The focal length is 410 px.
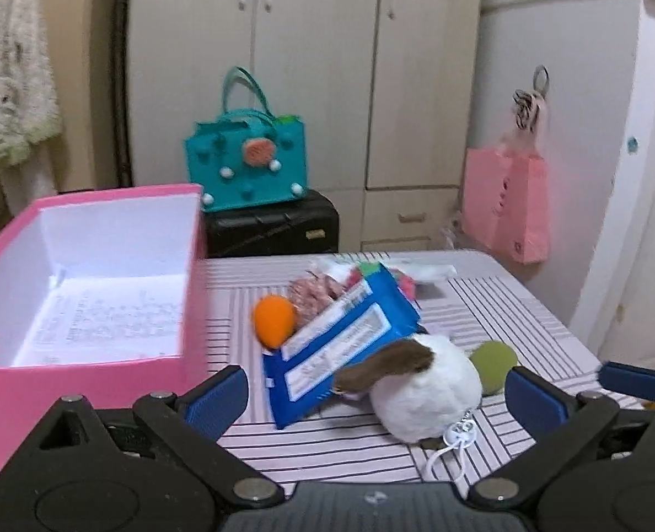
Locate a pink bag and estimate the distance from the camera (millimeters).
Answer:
(508, 209), 989 millimeters

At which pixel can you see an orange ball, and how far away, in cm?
[274,319], 35.9 cm

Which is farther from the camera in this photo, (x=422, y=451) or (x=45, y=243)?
(x=45, y=243)

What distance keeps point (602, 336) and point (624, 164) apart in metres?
0.465

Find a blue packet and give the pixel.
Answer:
(340,338)

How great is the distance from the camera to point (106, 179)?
1.225 m

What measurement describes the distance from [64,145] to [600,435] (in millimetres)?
1416

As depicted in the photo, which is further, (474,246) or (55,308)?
(474,246)

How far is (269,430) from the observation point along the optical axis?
281 millimetres

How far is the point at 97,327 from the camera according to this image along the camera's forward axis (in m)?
0.368

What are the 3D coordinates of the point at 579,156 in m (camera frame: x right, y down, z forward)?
(0.572, -0.257, 0.794)

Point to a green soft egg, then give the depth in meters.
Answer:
[494, 366], 0.304 meters

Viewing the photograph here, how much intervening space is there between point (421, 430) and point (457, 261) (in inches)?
13.19

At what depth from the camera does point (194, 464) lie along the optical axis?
0.222 ft

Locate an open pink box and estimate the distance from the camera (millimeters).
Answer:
(64, 313), 382 millimeters

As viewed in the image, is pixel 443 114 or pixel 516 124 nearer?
pixel 516 124

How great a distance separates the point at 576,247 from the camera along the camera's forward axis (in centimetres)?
83.4

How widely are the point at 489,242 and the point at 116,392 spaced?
105.7 centimetres

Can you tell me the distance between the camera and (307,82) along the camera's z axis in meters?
1.095

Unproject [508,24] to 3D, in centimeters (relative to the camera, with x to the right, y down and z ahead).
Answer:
(53.0, -74.5, 100.9)

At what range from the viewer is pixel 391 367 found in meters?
0.218

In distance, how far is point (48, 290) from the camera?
0.406 meters
